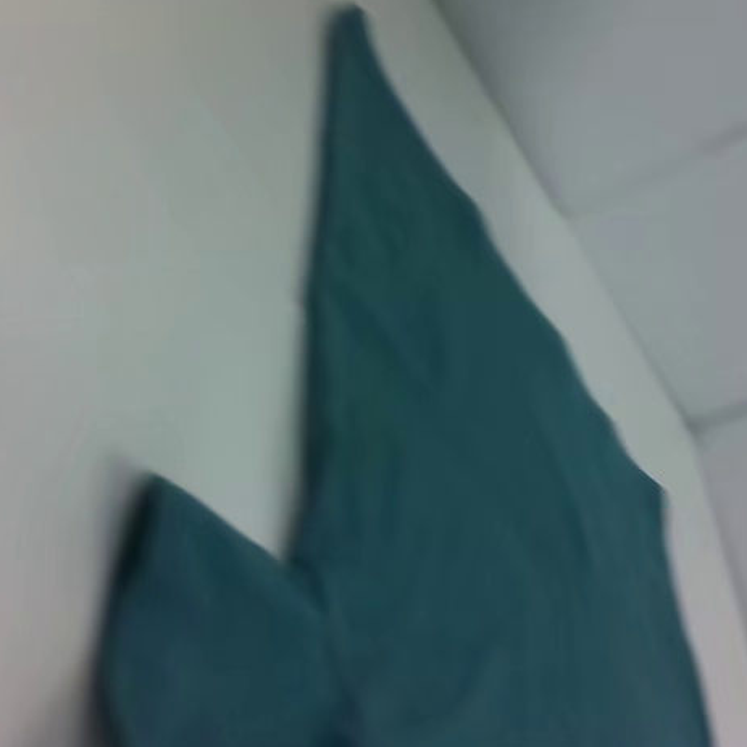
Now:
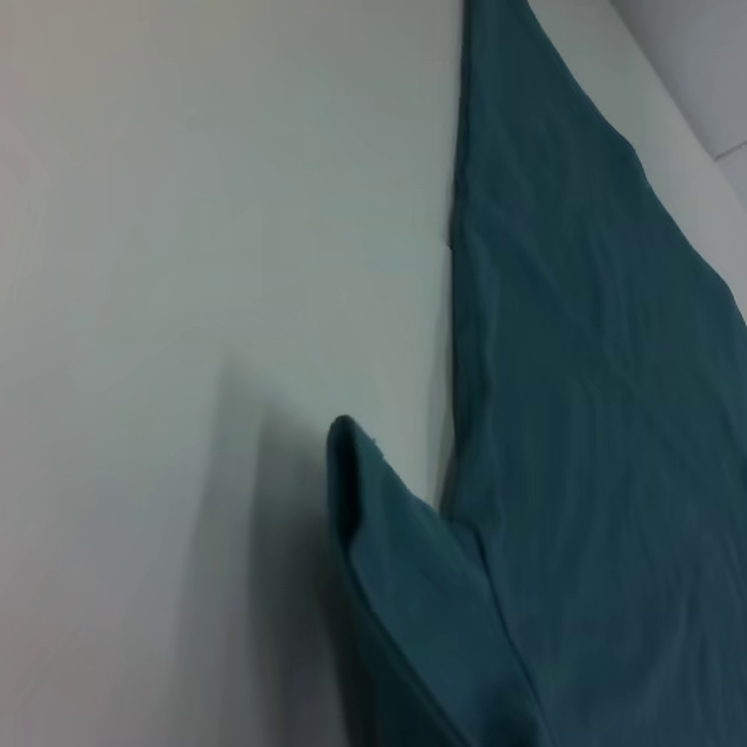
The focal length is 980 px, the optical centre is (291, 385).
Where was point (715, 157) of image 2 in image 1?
[562, 213]
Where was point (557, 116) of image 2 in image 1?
[411, 182]
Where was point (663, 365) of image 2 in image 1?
[500, 412]
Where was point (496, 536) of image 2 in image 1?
[332, 576]
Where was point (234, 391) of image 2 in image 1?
[94, 450]
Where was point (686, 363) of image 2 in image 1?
[522, 410]
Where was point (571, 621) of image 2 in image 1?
[398, 652]
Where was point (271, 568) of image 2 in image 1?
[122, 612]
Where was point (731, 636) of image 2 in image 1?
[549, 661]
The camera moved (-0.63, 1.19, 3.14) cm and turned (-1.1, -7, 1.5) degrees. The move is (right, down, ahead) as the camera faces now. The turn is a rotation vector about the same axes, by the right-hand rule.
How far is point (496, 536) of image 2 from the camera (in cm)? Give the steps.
Match in image 1: (332, 576)
Lens distortion: small
Corrected for the turn = (332, 576) rotated by (1.1, 7, -1.5) degrees = (458, 556)
Parallax in x = 458 - 496 = -38 px
Pixels from centre = 458 - 291 = 167 px
Depth = (focal length · move right - pixels from centre · move ahead) / parallax = (980 · (-0.63) - 167 · 3.14) / (-38) = (-617.4 - 524.38) / (-38) = -1141.78 / (-38) = 30.0 cm
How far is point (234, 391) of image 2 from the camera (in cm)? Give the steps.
Match in image 1: (94, 450)
Lens distortion: small
Corrected for the turn = (94, 450) rotated by (1.1, 7, -1.5) degrees = (218, 434)
Parallax in y = 434 - 391 = 43 px
Pixels from centre = 434 - 385 = 49 px
Depth = (focal length · move down - pixels from centre · move ahead) / parallax = (980 · 1.19 - 49 · 3.14) / 43 = (1166.2 - 153.86) / 43 = 1012.34 / 43 = 23.5 cm
